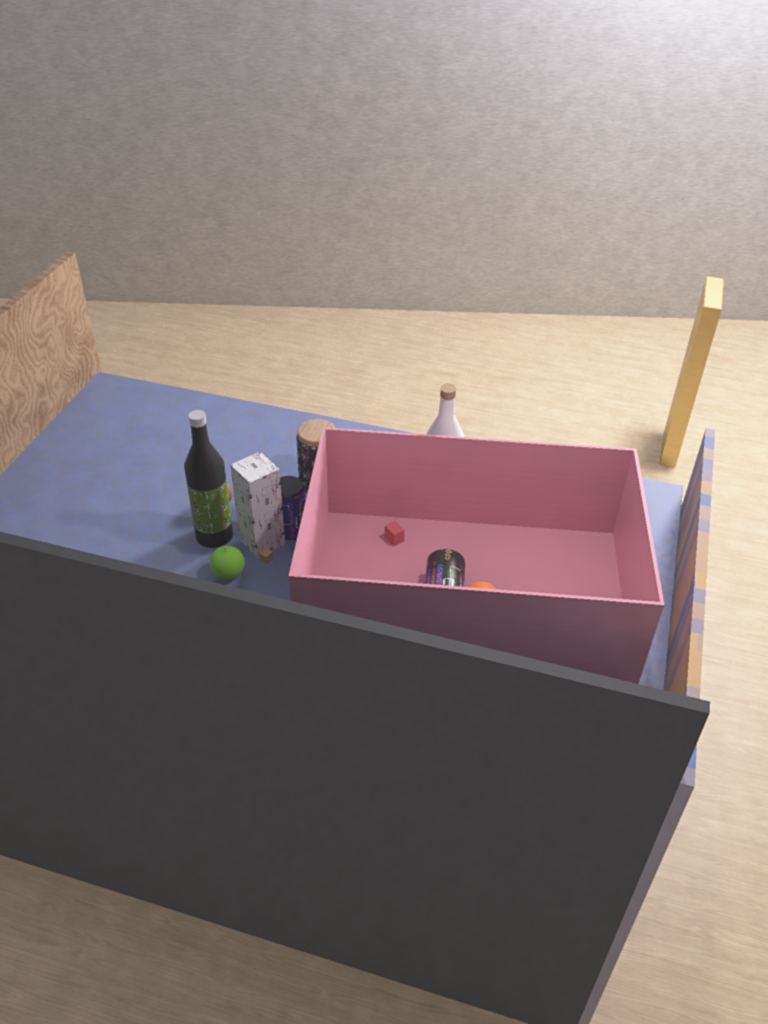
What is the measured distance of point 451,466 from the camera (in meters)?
1.829

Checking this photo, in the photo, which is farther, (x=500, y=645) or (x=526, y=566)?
(x=526, y=566)

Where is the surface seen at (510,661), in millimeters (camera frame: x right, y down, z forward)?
(171, 203, 1260)

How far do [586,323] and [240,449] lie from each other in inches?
98.77

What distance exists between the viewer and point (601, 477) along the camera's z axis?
71.38 inches

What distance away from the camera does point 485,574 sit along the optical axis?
1815mm

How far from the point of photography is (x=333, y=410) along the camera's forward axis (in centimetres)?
364.7

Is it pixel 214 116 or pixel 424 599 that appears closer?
pixel 424 599

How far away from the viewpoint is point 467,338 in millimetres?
4056

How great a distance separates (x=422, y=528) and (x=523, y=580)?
0.240m

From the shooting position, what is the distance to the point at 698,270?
4.054 meters

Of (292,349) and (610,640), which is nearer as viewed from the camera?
(610,640)

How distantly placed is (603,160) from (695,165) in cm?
37.2

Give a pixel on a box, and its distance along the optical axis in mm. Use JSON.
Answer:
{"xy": [258, 503], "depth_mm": 1756}

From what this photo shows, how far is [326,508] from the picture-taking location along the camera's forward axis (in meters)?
1.905

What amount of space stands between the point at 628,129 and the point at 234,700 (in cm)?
305.8

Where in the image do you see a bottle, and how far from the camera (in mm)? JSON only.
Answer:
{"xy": [207, 487], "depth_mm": 1755}

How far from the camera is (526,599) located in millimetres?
1491

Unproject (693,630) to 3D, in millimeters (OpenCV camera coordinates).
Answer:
(507, 194, 1524)
